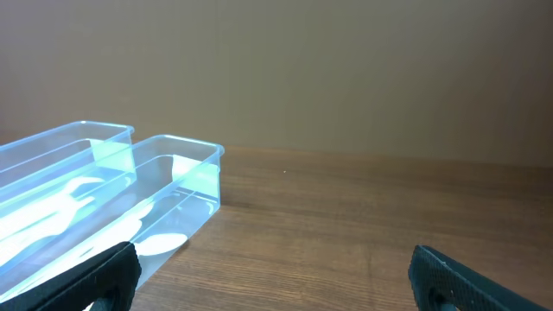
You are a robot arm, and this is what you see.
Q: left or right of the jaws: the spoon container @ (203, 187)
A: Left
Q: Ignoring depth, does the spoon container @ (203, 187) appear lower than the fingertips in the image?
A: No
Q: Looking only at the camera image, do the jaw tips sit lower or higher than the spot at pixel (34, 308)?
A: Higher
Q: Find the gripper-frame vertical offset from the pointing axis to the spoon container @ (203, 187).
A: Down 5.2 inches
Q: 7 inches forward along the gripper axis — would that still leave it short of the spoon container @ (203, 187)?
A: Yes
